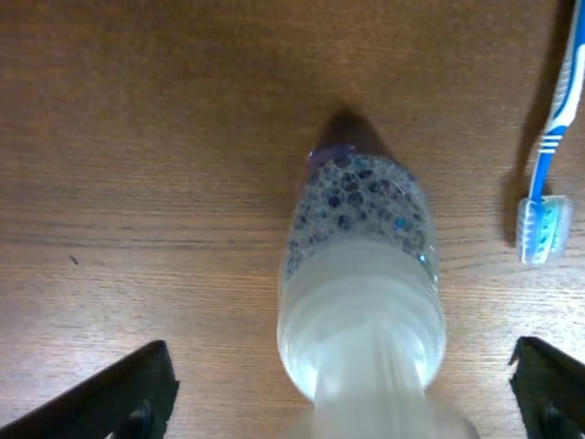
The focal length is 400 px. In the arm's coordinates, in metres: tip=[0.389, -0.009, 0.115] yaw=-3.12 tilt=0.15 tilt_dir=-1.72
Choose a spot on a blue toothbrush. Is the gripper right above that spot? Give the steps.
Blue toothbrush: at (544, 211)
Going straight down, the gripper lands at: (341, 212)
Gap right in the picture ≈ 0.104 m
Gap up in the picture ≈ 0.005 m
Picture right, in the arm's axes = (cos(yaw), sin(yaw)) = (cos(-3.12), sin(-3.12)) = (-1.000, -0.022)
Picture up, in the arm's axes = (-sin(yaw), cos(yaw)) = (0.022, -1.000)
Move = gap right · picture right + gap up · picture up = 0.104 · (-1.000, -0.022) + 0.005 · (0.022, -1.000) = (-0.104, -0.007) m
Goal = tip + move = (0.389, -0.009) + (-0.104, -0.007) = (0.285, -0.016) m
Length of the move = √((-0.104)² + (-0.007)²) = 0.104 m
Lined up (within 0.02 m)? 0.104 ≥ 0.02, so no
